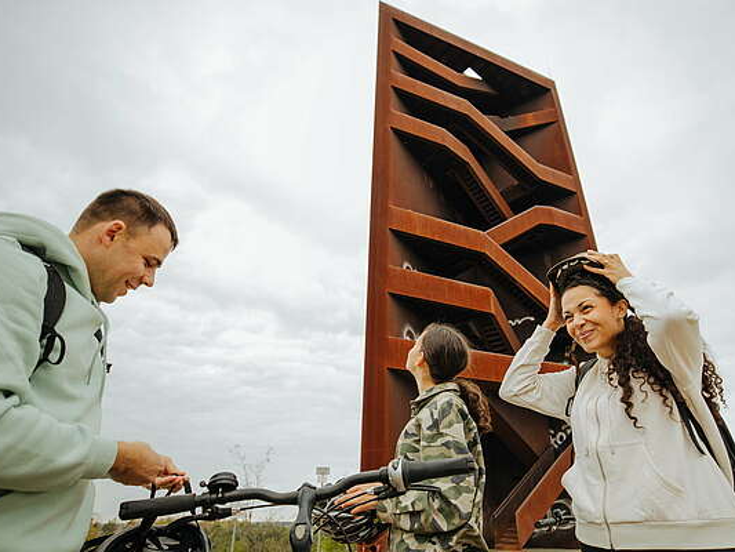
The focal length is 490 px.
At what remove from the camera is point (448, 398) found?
2783 mm

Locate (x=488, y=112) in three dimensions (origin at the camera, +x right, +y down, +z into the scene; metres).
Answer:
(4.42, -5.95, 18.09)

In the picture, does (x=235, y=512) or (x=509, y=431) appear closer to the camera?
(x=235, y=512)

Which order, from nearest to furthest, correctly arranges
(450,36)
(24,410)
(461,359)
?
(24,410), (461,359), (450,36)

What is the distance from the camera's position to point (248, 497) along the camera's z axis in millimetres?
1543

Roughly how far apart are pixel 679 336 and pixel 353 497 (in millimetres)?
1626

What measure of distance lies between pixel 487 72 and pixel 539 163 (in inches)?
141

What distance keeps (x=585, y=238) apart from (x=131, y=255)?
1470 cm

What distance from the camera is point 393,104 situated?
503 inches

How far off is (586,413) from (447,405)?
71cm

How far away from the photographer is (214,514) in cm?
148

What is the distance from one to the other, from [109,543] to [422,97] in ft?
43.4

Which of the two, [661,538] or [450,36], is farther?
[450,36]

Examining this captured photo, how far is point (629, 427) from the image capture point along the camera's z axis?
7.81 ft

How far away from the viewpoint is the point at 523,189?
15666 mm

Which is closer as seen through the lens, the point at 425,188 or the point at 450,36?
the point at 425,188

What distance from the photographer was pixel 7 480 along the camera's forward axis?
1204mm

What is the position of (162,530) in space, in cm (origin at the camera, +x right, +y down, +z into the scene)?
(-73, 91, 175)

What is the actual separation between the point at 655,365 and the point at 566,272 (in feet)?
2.29

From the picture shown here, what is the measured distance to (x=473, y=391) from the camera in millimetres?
3065

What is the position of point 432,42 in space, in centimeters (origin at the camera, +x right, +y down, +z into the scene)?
(203, -731, 1550)

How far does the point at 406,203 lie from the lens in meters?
12.3

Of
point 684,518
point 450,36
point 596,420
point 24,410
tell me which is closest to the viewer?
point 24,410
